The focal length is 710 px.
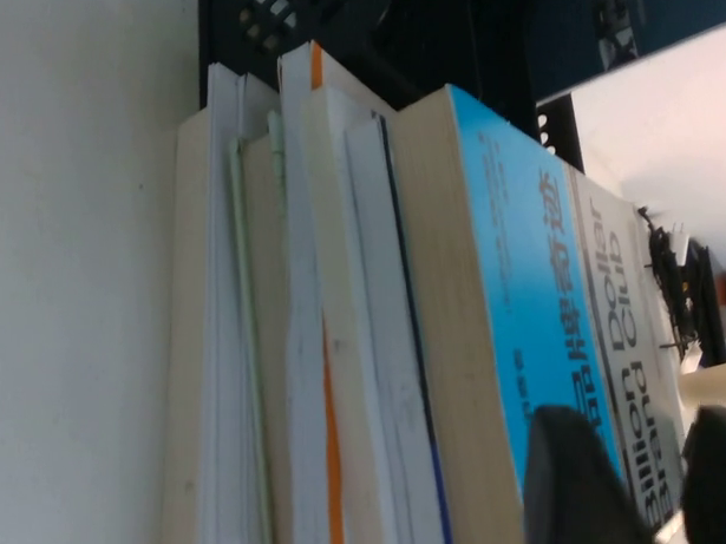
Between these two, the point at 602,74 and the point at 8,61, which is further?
the point at 602,74

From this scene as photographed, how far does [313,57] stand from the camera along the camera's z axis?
255mm

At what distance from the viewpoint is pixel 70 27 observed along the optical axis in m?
0.298

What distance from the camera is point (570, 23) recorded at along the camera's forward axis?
43.3 cm

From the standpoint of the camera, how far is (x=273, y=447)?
0.247m

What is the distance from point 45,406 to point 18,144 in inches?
3.80

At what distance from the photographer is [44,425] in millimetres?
242

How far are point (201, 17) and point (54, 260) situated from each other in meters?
0.165

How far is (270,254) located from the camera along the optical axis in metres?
0.259

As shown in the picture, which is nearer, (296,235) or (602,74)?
(296,235)

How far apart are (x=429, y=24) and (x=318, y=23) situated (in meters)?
0.147

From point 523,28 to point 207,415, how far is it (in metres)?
0.331

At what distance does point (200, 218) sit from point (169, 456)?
9.6cm

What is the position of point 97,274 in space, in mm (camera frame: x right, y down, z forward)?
(-102, 1, 276)

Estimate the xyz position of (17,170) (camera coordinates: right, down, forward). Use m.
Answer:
(-0.125, -0.037, 0.260)

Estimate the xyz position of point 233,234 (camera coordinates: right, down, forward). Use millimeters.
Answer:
(-49, -14, 269)

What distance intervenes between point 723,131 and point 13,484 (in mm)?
820

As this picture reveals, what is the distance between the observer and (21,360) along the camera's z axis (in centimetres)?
24.1

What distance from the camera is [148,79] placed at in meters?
0.328

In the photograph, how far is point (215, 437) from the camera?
247mm

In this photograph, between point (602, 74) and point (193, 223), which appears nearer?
point (193, 223)
